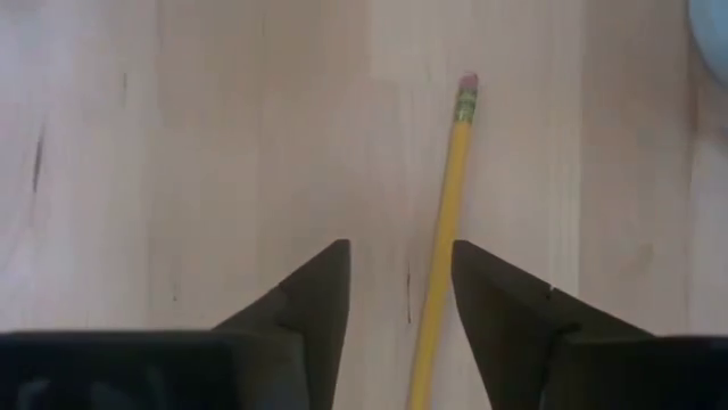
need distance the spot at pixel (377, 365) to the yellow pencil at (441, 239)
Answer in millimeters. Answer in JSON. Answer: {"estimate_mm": 60}
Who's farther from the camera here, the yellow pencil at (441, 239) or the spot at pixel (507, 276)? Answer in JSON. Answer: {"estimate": "yellow pencil at (441, 239)"}
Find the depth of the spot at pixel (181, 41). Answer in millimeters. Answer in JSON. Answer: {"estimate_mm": 157}
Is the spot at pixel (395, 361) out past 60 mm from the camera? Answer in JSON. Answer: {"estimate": true}
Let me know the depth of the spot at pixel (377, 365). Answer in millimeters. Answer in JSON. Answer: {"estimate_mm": 156}
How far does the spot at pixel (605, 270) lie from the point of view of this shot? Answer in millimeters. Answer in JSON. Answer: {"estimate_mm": 156}
